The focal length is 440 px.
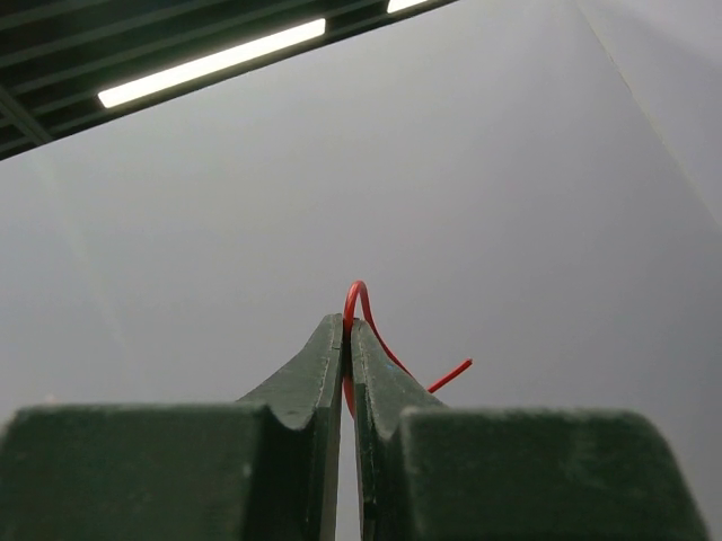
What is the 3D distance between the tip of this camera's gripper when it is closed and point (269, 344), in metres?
0.389

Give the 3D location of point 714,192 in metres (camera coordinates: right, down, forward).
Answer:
(0.531, -0.121, 0.639)

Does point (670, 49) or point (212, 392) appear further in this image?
point (670, 49)

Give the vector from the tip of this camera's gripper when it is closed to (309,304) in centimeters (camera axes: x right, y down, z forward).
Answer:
(-5.0, 1.9, 39.0)

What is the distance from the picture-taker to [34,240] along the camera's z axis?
51.0 centimetres

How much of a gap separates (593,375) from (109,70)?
6.973ft

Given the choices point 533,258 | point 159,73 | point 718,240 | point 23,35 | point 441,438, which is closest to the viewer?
point 441,438

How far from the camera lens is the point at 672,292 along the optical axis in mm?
625

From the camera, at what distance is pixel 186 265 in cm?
52.8

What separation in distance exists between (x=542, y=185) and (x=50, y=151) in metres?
0.646

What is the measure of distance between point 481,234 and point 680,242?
12.38 inches

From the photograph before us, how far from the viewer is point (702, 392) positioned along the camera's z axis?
60.3cm

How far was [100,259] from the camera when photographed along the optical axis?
0.516 meters

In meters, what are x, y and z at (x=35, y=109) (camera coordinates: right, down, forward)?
(-1.289, -0.671, 1.779)

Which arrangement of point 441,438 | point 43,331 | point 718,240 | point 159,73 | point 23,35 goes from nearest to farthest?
1. point 441,438
2. point 43,331
3. point 718,240
4. point 23,35
5. point 159,73

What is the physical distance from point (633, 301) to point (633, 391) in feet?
0.403

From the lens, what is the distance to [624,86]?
69.0 centimetres

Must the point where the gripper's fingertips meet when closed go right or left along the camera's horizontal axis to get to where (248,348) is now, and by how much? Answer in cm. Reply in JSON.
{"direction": "left", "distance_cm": 11.9}

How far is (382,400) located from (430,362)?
485 millimetres

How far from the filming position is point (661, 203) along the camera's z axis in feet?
2.140

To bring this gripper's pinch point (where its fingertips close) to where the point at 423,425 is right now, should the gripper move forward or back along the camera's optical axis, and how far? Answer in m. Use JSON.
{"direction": "back", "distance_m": 0.116}

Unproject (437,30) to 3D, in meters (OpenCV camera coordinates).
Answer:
(0.128, -0.368, 0.663)

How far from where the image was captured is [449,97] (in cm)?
63.9

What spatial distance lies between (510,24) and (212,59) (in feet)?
6.153

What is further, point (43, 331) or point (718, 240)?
point (718, 240)

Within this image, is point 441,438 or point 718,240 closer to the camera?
point 441,438

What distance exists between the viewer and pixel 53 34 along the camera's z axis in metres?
1.581
